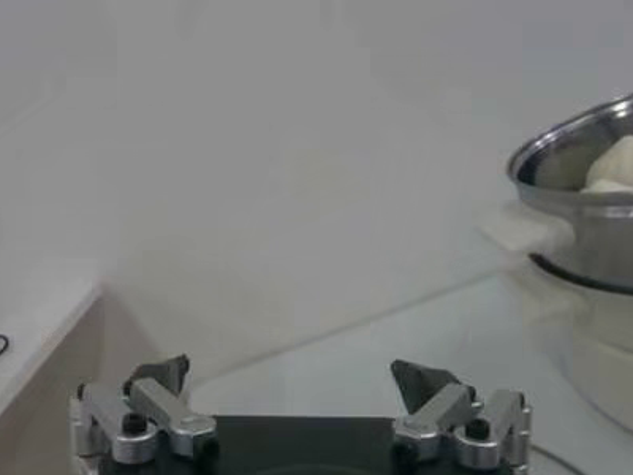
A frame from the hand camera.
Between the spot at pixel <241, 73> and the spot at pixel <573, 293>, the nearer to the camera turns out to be the spot at pixel <573, 293>.
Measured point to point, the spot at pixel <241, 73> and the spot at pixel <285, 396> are 41.7 cm apart.
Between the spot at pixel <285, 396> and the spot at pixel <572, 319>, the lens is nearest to the spot at pixel <572, 319>.
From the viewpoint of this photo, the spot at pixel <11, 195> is 68.8 cm away.
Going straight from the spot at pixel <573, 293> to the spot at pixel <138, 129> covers 53.9 cm.
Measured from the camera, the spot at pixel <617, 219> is 35.1 cm away.
